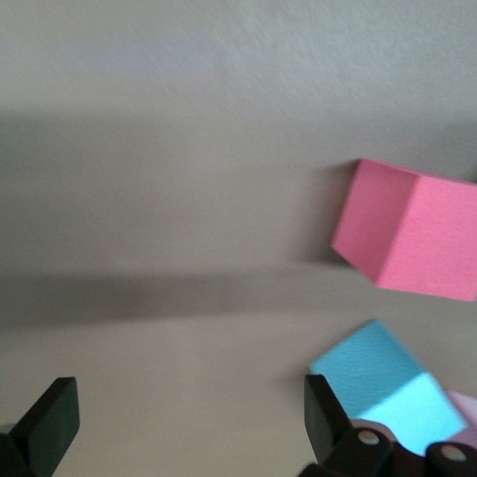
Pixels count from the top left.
Query: Sweeping sideways from the photo's centre, which direction gets you to the pink block located at (421, 233) before you hit the edge, left or right?
Result: right
Query: Which direction, right or left, would the pink block located at (421, 233) travel in this view if relocated farther from the gripper on the same side?
Result: right
Query: If a horizontal line swept up the image from its bottom edge, which would it touch first, the blue block located at (378, 380) or the pink block located at (421, 233)?
Result: the blue block
